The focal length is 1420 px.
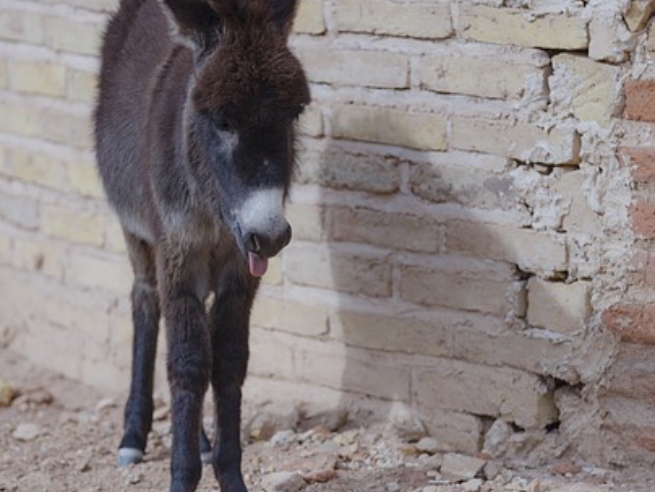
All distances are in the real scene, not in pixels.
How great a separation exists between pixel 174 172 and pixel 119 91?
0.72 metres

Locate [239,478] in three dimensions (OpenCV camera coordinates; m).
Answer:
(-0.26, 0.69, 4.24)

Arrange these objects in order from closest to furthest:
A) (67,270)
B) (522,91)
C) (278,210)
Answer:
(278,210)
(522,91)
(67,270)

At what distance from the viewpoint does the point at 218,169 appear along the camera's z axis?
12.7 ft

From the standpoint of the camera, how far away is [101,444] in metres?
5.04

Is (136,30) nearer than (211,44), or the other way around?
(211,44)

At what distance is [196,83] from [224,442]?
3.61ft

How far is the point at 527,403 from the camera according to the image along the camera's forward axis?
4566 mm

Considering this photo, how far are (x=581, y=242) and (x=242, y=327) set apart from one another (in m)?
1.07

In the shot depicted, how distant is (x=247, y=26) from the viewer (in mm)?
3899

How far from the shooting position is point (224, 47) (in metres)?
3.88

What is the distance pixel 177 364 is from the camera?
4193mm

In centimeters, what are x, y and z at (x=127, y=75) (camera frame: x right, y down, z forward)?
(-68, -58, 478)

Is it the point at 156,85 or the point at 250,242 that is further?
the point at 156,85

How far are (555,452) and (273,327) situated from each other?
1085 millimetres

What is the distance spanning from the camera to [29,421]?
533 cm

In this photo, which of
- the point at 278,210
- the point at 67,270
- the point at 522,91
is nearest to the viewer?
the point at 278,210

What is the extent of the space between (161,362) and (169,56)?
1335 mm

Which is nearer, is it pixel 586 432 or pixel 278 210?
pixel 278 210

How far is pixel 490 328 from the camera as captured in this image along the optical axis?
4577 millimetres

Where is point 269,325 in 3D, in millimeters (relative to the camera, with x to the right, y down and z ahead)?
(-203, 281, 5029)

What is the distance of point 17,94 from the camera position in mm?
5683

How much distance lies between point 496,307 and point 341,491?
2.49 ft
